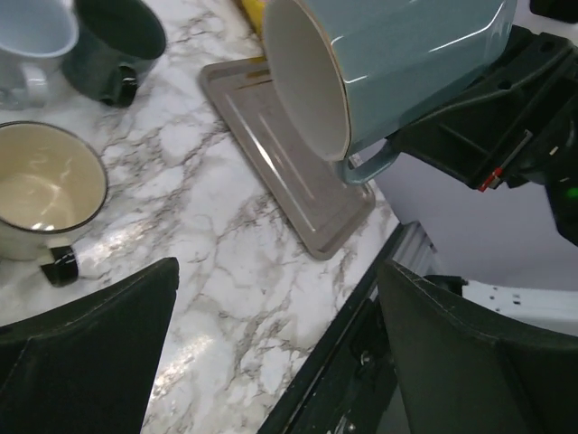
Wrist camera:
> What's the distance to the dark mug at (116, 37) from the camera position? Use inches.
15.3 in
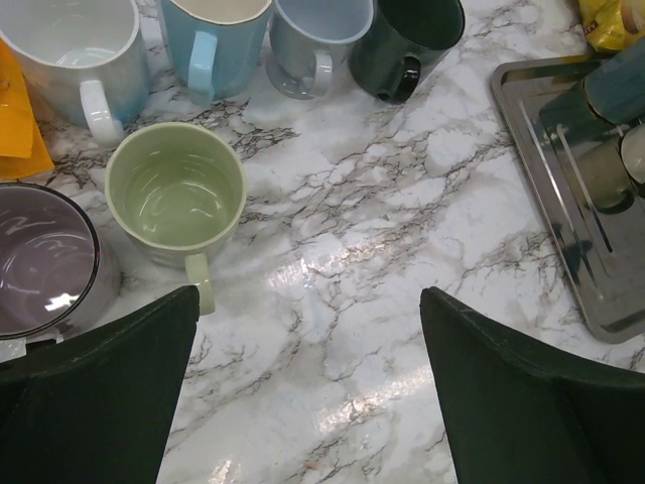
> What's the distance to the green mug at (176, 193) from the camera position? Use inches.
13.2 in
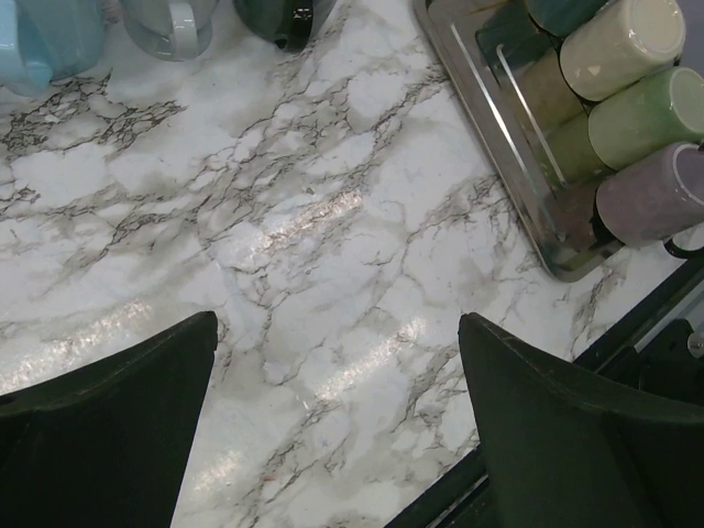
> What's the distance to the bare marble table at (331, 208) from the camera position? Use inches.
14.7 in
